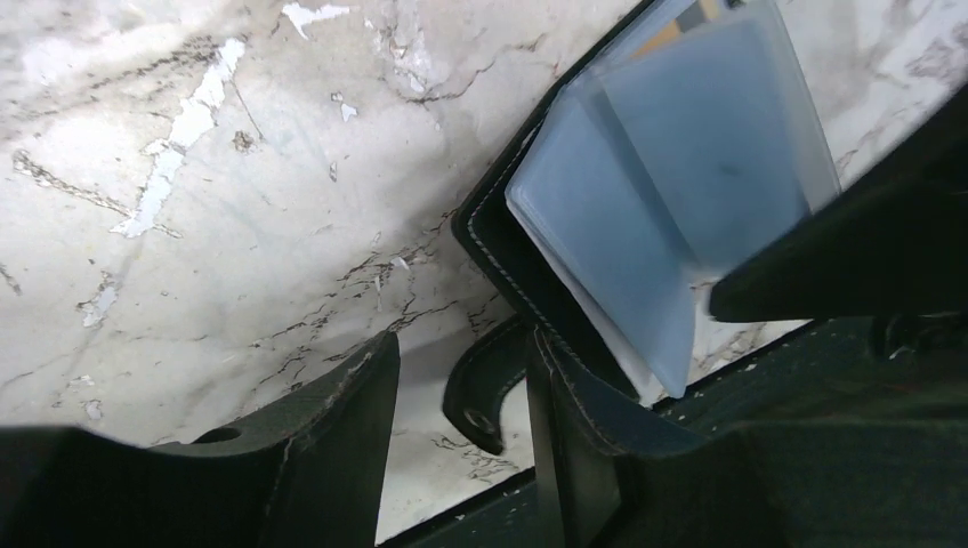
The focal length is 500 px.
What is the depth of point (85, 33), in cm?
11.9
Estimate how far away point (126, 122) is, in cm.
12.6
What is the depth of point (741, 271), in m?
0.144
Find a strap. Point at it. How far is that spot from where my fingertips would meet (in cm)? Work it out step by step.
Where the fingertips would meet: pixel (464, 342), depth ≈ 14.9 cm
Strap: pixel (485, 394), depth ≈ 17.9 cm
Forward = object depth − fingertip depth = 17.9 − 14.9 = 3.0 cm
Right of the fingertips ≈ 0.6 cm
Down from the fingertips ≈ 2.3 cm
Total distance = √(forward² + right² + down²) = √(3.0² + 0.6² + 2.3²) = 3.8 cm
